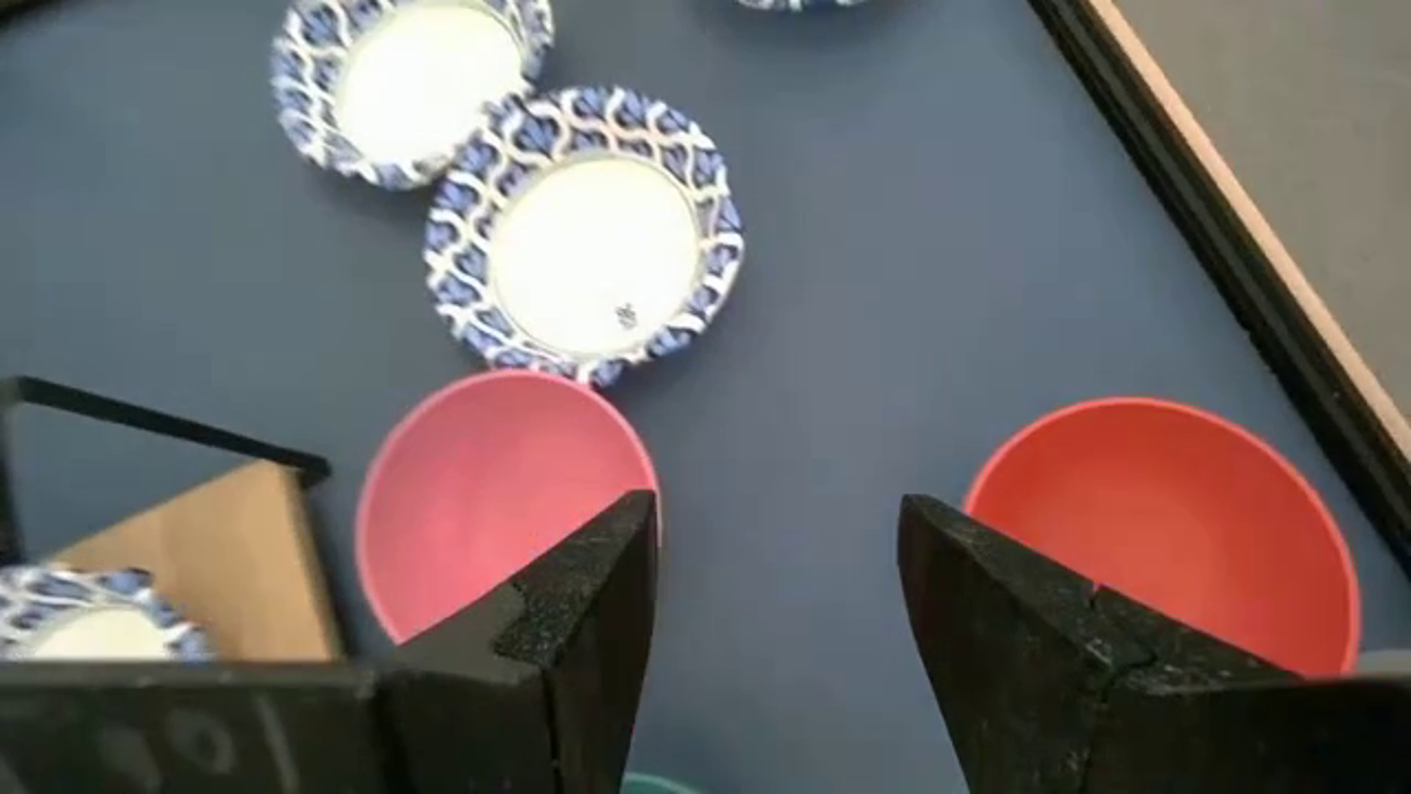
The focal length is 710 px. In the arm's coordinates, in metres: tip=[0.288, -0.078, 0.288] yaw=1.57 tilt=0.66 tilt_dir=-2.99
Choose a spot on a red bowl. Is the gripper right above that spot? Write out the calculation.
Red bowl: at (1158, 519)
Where the gripper would land: (797, 589)
Error right in the picture ≈ 0.177 m
Error up in the picture ≈ 0.030 m
Picture right, in the arm's axes = (cos(yaw), sin(yaw)) = (cos(1.57), sin(1.57)) = (0.001, 1.000)
Picture up, in the arm's axes = (-sin(yaw), cos(yaw)) = (-1.000, 0.001)
Move = error right × picture right + error up × picture up = 0.177 × (0.001, 1.000) + 0.030 × (-1.000, 0.001) = (-0.030, 0.177) m
Goal = tip + move = (0.288, -0.078) + (-0.030, 0.177) = (0.258, 0.099) m
Length of the move = √((-0.030)² + 0.177²) = 0.180 m
Lined up (within 0.02 m)? 0.180 ≥ 0.02, so no
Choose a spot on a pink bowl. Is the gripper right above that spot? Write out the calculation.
Pink bowl: at (475, 497)
Where the gripper would land: (797, 589)
Error right in the picture ≈ -0.175 m
Error up in the picture ≈ 0.049 m
Picture right, in the arm's axes = (cos(yaw), sin(yaw)) = (cos(1.57), sin(1.57)) = (0.001, 1.000)
Picture up, in the arm's axes = (-sin(yaw), cos(yaw)) = (-1.000, 0.001)
Move = error right × picture right + error up × picture up = -0.175 × (0.001, 1.000) + 0.049 × (-1.000, 0.001) = (-0.049, -0.175) m
Goal = tip + move = (0.288, -0.078) + (-0.049, -0.175) = (0.239, -0.253) m
Length of the move = √((-0.049)² + (-0.175)²) = 0.182 m
Lined up (within 0.02 m)? 0.182 ≥ 0.02, so no
